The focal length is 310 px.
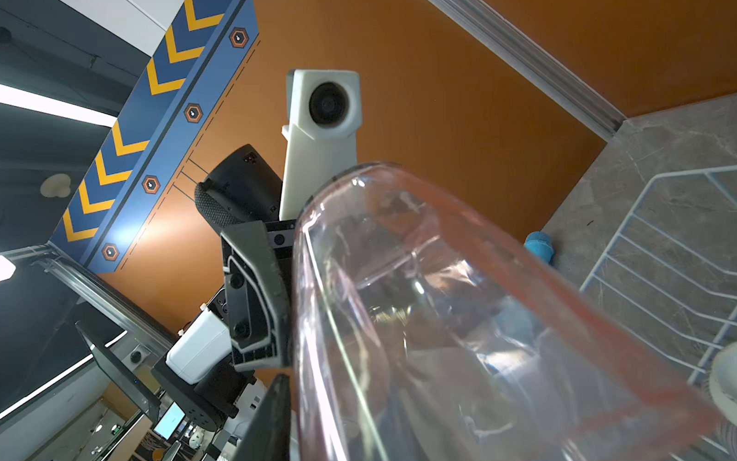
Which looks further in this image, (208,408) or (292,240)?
(208,408)

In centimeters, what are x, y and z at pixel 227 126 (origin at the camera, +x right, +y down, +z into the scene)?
(-33.7, -23.2, 69.2)

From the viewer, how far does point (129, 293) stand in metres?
0.737

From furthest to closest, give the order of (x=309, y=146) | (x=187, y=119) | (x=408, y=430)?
(x=187, y=119), (x=309, y=146), (x=408, y=430)

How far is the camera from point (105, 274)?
0.726 m

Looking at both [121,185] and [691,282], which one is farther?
[121,185]

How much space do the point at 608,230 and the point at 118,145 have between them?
1021mm

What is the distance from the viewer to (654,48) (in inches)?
21.27

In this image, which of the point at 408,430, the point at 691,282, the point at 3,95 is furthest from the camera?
the point at 3,95

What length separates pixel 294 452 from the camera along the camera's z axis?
8.8 centimetres

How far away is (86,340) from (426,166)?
0.818 metres

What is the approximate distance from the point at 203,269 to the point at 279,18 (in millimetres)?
589

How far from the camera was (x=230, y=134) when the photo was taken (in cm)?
69.6

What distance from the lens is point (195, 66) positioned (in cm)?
66.7

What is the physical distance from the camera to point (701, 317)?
37.4cm

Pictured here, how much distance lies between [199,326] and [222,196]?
172 mm

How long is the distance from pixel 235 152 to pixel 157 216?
64.6cm

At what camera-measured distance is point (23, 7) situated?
69.41 inches

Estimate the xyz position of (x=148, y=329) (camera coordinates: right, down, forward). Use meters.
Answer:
(-0.541, 0.227, 0.720)

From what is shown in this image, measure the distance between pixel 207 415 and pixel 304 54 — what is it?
26.44 inches

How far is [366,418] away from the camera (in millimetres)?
72

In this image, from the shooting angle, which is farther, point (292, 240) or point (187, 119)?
point (187, 119)

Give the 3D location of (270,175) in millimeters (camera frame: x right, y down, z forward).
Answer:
(-79, -42, 239)
